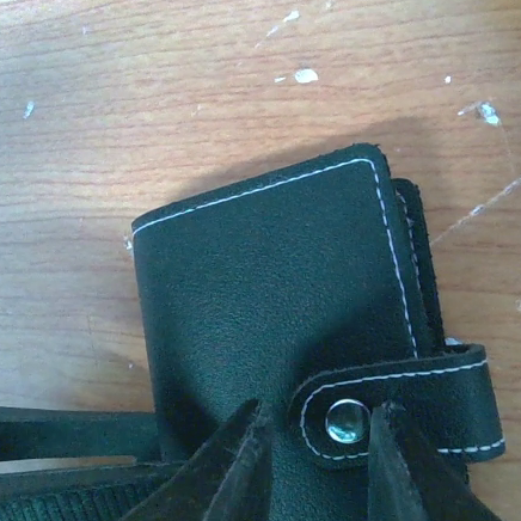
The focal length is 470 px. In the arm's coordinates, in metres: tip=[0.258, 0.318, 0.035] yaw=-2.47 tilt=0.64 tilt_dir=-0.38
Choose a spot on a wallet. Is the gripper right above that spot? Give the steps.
Wallet: at (288, 293)
Going straight down, the gripper lands at: (325, 421)
Gap right in the picture ≈ -0.009 m
Gap up in the picture ≈ 0.027 m
Picture right, in the arm's axes = (cos(yaw), sin(yaw)) = (cos(-2.47), sin(-2.47)) = (-0.783, -0.622)
Picture up, in the arm's axes = (-sin(yaw), cos(yaw)) = (0.622, -0.783)
Move = gap right * picture right + gap up * picture up = -0.009 * (-0.783, -0.622) + 0.027 * (0.622, -0.783) = (0.024, -0.016) m
Goal = tip + move = (0.258, 0.318) + (0.024, -0.016) = (0.282, 0.302) m
Distance to move = sqrt(0.024^2 + (-0.016)^2) = 0.029 m
Lined up (within 0.02 m)? 0.029 >= 0.02, so no
